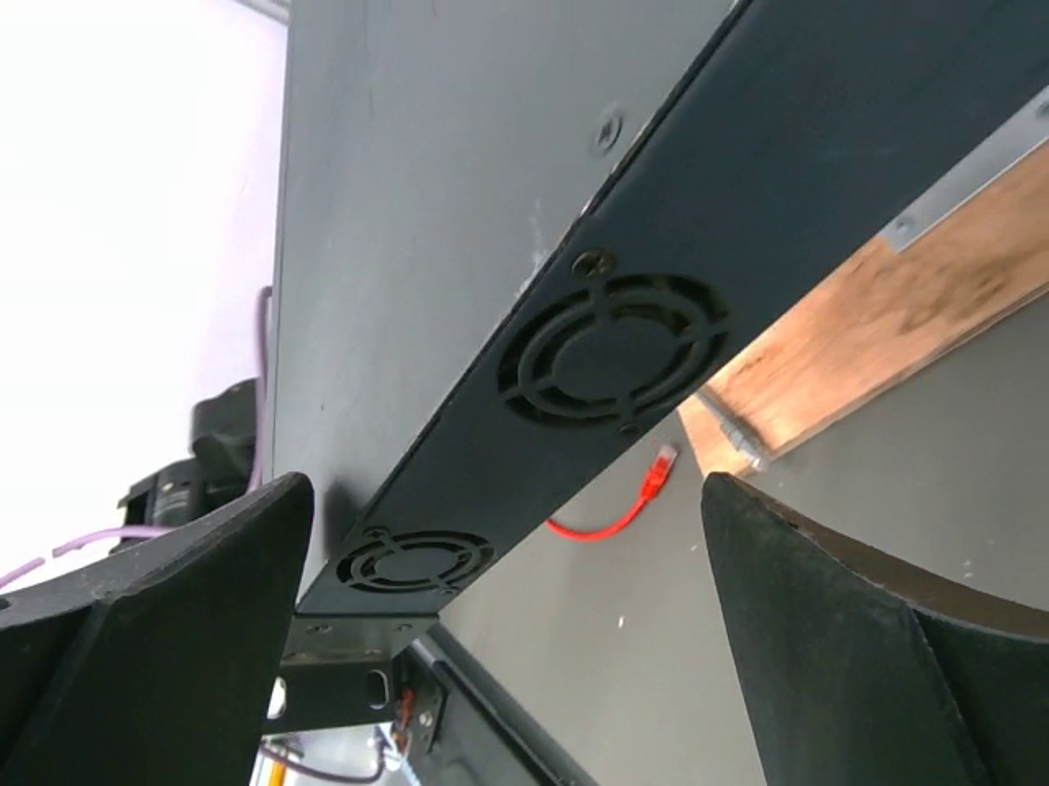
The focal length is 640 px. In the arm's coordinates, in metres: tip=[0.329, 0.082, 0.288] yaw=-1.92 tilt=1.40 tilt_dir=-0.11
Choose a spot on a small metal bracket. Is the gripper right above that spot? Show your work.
Small metal bracket: pixel (1021, 135)
Where the gripper would land: (508, 485)
Error right in the image ~ 0.075 m
Error up in the image ~ 0.203 m
Image right, in the arm's axes = (cos(yaw), sin(yaw)) = (cos(-1.92), sin(-1.92)) = (-0.342, -0.940)
Image up, in the arm's axes = (-sin(yaw), cos(yaw)) = (0.940, -0.342)
Move = error right * image right + error up * image up = 0.075 * (-0.342, -0.940) + 0.203 * (0.940, -0.342) = (0.165, -0.140) m
Goal = tip + move = (0.329, 0.082) + (0.165, -0.140) = (0.494, -0.058) m
Length of the move = sqrt(0.165**2 + (-0.140)**2) = 0.216 m
Lined up (within 0.02 m)? 0.216 >= 0.02, so no
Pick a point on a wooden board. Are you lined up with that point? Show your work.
Wooden board: pixel (890, 310)
Where the gripper would land: (508, 485)
Error right in the image ~ -0.004 m
Error up in the image ~ 0.143 m
Image right, in the arm's axes = (cos(yaw), sin(yaw)) = (cos(-1.92), sin(-1.92)) = (-0.342, -0.940)
Image up, in the arm's axes = (-sin(yaw), cos(yaw)) = (0.940, -0.342)
Move = error right * image right + error up * image up = -0.004 * (-0.342, -0.940) + 0.143 * (0.940, -0.342) = (0.136, -0.045) m
Goal = tip + move = (0.329, 0.082) + (0.136, -0.045) = (0.465, 0.037) m
Length of the move = sqrt(0.136**2 + (-0.045)**2) = 0.143 m
Lined up (within 0.02 m)? 0.143 >= 0.02, so no
